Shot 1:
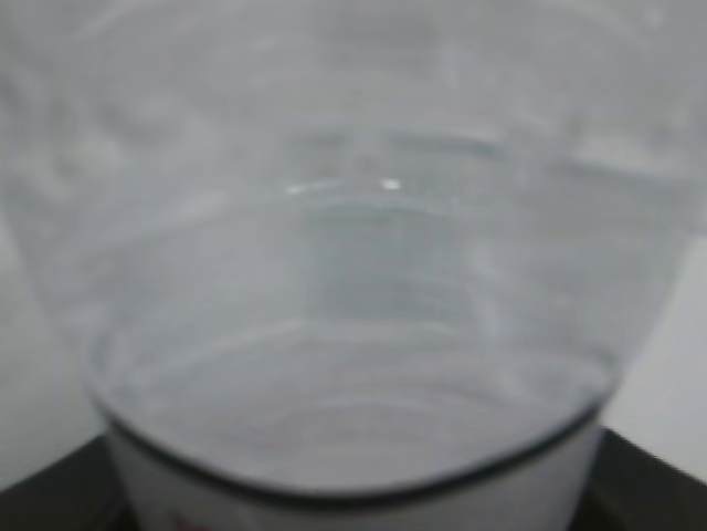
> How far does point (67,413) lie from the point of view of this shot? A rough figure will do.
25 centimeters, roughly.
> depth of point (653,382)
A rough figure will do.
Point (653,382) sits about 28 centimeters away.
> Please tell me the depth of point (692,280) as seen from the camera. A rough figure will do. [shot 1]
Roughly 35 centimeters.
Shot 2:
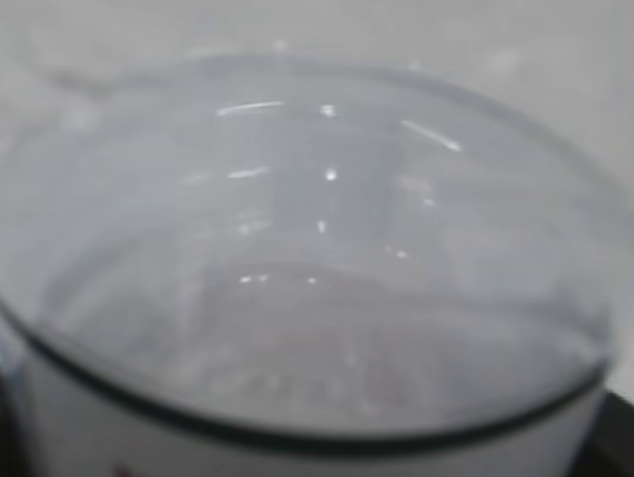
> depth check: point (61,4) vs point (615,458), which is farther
That would be point (61,4).
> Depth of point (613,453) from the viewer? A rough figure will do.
Its depth is about 7 centimeters.
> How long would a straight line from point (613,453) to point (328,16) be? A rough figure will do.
Roughly 23 centimeters in a straight line.
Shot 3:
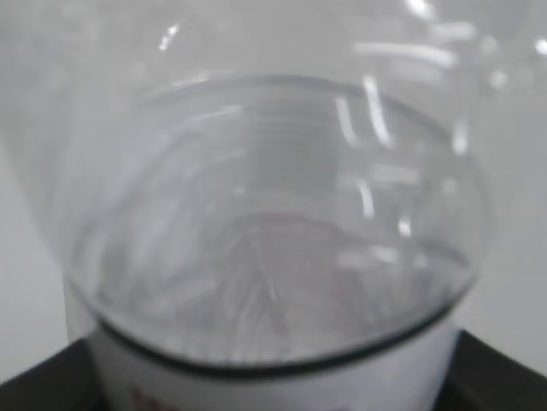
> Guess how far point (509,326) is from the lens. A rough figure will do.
The depth is 33 centimeters.
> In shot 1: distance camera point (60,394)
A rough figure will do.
Its depth is about 26 centimeters.
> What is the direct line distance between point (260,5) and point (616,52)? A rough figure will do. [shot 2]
I get 15 centimeters.
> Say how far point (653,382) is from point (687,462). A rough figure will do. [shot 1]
5 centimeters or so.
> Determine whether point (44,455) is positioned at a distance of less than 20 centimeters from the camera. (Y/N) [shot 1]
N.
